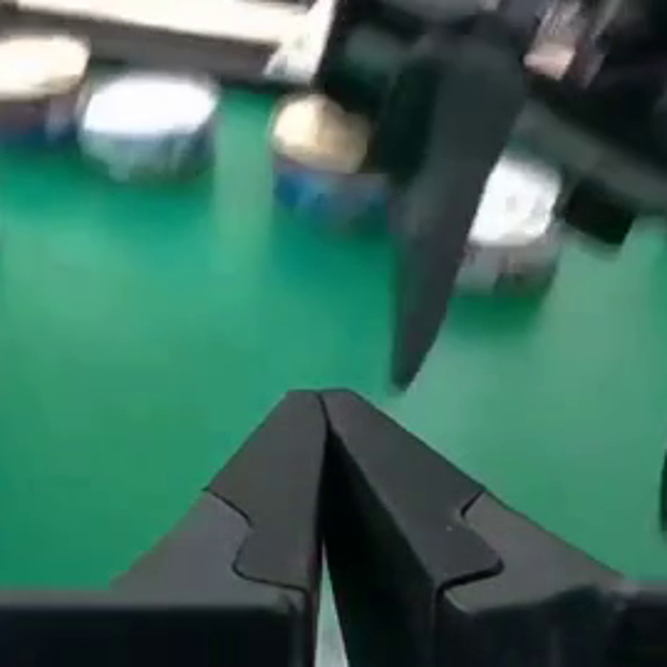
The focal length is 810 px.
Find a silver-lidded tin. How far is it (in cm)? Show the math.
Position in the image: (145, 120)
Edge pixels: (78, 126), (212, 126)
Span in the image = 212 − 78 = 134 px
Actual span ≈ 7.7 cm
Depth = focal length × actual span ÷ span in the image = 810 × 7.7 ÷ 134 = 46.5 cm
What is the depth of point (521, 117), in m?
0.21
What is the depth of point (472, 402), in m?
0.34
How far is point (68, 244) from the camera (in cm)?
41.6
